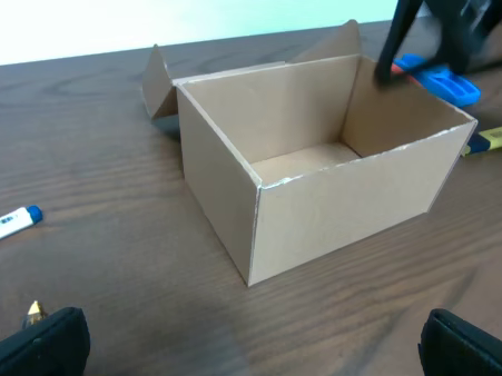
Say whether the cardboard box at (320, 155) is left of the gripper. no
so is the yellow highlighter left of the tool tip or what no
Project the fingertip-to-cardboard box vector onto the approach axis: how long is it? 0.305 metres from the fingertips.
